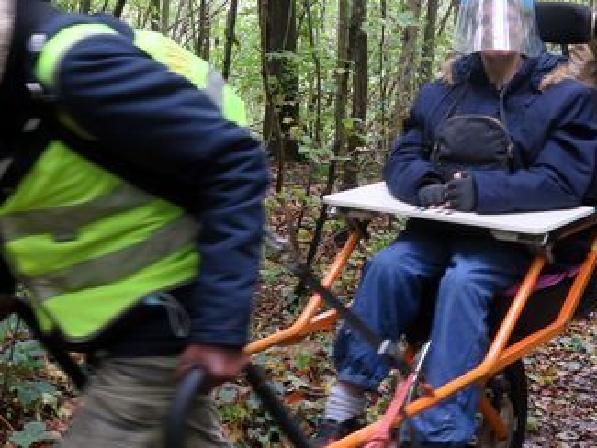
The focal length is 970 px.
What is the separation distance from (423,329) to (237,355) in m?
1.94

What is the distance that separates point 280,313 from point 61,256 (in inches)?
161

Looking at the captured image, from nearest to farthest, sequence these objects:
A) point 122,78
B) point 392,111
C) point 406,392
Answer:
point 122,78 < point 406,392 < point 392,111

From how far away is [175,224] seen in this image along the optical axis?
93.9 inches

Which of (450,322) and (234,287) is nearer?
(234,287)

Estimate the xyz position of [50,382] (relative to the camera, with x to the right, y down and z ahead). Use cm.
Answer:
(-114, 73, 466)

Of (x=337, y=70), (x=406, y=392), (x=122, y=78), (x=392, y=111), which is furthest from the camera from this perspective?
(x=392, y=111)

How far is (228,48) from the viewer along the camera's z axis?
6365 millimetres

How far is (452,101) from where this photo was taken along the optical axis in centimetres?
440

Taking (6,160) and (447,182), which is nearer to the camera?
(6,160)

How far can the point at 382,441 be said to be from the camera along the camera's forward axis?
3102mm

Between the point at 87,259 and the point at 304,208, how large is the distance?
469 cm

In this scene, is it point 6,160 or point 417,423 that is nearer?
point 6,160

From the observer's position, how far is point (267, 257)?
263 inches

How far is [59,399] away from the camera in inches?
184

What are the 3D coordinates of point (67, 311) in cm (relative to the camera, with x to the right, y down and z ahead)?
(-56, 21, 243)

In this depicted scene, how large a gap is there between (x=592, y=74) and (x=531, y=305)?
199 cm

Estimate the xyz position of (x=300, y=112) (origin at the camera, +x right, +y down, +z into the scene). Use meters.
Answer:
(0.02, -1.27, 11.02)

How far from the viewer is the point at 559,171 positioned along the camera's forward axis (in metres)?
3.98

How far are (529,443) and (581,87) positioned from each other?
2.03 meters

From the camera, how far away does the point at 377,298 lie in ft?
12.6

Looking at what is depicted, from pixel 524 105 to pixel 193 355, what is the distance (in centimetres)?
244

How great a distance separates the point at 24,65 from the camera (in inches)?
87.7
